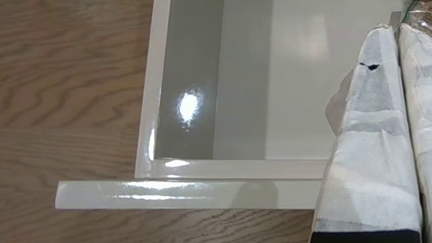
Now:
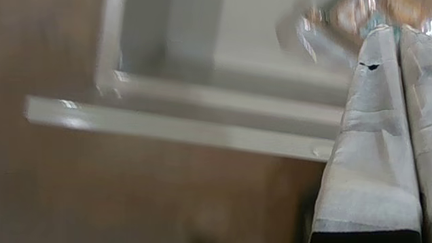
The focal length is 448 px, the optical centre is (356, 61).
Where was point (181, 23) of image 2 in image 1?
[229, 127]
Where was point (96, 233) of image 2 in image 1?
out of view
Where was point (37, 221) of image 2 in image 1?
out of view
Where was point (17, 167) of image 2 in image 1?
out of view
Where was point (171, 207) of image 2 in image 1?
out of view
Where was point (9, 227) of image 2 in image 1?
out of view
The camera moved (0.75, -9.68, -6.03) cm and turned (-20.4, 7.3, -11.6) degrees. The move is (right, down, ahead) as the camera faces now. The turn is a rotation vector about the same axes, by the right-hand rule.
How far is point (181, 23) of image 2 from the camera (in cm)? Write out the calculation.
Match in image 1: (229, 127)
Lens distortion: small
Corrected for the turn = (229, 127) rotated by (20.4, -7.3, 11.6) degrees = (166, -70)
Parallax in y = -70 - 23 = -93 px
Pixels from centre = -70 - 61 = -131 px
Depth = (focal length * move down - pixels from centre * move ahead) / parallax = (448 * (-9.68) - (-131) * (-6.03)) / (-93) = (-4336.64 - 789.93) / (-93) = -5126.57 / (-93) = 55.1 cm
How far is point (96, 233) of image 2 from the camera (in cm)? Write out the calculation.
Match in image 1: out of view, so can't triangulate
Depth by eye ~ 90.7 cm
